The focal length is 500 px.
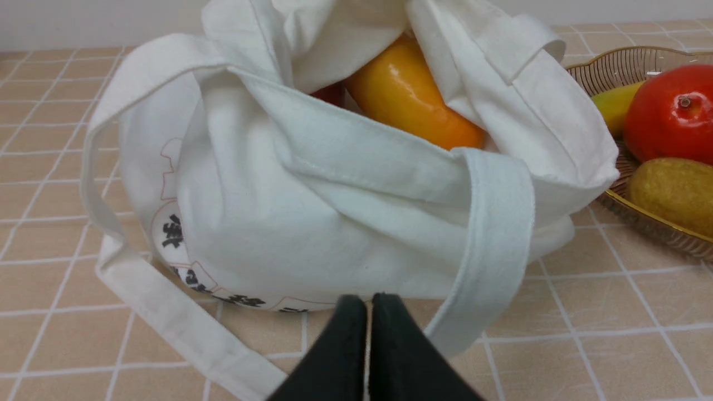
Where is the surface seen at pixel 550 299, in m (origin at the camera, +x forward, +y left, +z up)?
(0.281, -0.107, -0.052)

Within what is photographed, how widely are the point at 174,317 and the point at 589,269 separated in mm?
237

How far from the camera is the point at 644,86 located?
339 millimetres

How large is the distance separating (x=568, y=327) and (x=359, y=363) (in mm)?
217

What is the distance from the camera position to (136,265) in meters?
0.286

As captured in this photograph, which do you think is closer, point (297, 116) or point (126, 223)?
point (297, 116)

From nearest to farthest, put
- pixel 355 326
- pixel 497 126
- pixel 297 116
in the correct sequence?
1. pixel 355 326
2. pixel 297 116
3. pixel 497 126

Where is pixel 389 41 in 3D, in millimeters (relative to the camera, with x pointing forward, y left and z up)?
(285, -17, 94)

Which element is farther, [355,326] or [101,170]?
[101,170]

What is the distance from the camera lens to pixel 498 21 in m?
0.245

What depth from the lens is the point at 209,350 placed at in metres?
0.257

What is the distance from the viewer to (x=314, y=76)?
29.3 cm

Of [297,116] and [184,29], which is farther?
[184,29]

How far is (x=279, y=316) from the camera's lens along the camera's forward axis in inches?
10.82

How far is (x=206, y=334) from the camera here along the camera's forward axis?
0.262 metres

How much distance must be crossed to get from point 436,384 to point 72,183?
35.5cm

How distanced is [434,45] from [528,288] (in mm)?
145

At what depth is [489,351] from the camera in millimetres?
258

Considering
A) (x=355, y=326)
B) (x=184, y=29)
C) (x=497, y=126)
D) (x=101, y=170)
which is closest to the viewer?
(x=355, y=326)

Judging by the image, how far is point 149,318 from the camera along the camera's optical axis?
0.880ft

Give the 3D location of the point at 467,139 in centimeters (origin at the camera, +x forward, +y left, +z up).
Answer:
(27.3, -5.9, 3.7)

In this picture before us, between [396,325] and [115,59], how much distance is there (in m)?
0.491

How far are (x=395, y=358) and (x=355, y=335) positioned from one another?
11mm
